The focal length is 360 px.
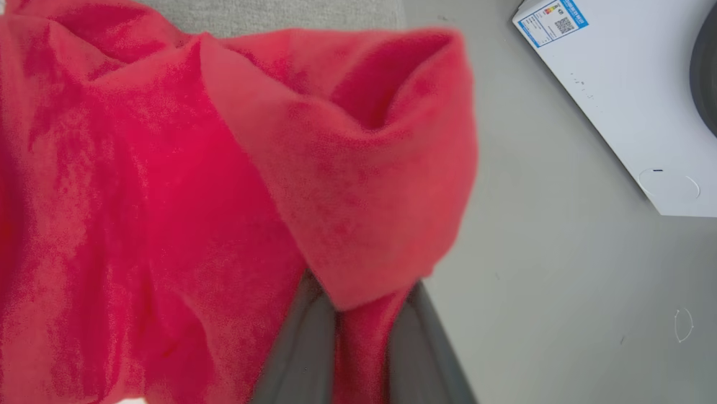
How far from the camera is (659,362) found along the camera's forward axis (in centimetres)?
89.2

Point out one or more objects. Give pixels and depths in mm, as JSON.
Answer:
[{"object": "washing machine", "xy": [615, 104], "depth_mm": 721}, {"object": "floor", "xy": [543, 269], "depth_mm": 757}]

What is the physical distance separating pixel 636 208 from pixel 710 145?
24.5cm

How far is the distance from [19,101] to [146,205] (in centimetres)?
5.2

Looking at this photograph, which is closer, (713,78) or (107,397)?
(107,397)

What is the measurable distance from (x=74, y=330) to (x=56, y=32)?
4.05 inches

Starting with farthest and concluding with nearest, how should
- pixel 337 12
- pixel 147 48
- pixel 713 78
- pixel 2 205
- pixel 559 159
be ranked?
pixel 559 159 → pixel 713 78 → pixel 337 12 → pixel 147 48 → pixel 2 205

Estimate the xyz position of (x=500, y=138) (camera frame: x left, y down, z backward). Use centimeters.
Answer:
(-28.6, -12.8, -71.8)

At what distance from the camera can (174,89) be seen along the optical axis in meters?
0.127

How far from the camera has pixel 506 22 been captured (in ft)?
2.386

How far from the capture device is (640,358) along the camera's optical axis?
0.866m

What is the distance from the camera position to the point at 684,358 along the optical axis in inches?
36.66

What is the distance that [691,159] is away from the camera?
71.1cm

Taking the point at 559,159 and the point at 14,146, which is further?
the point at 559,159

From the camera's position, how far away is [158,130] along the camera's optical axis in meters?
0.132

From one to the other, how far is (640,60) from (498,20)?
266 millimetres

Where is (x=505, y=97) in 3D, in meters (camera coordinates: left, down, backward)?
(-0.299, -0.213, -0.724)

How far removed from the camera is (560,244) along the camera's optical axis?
2.543 feet
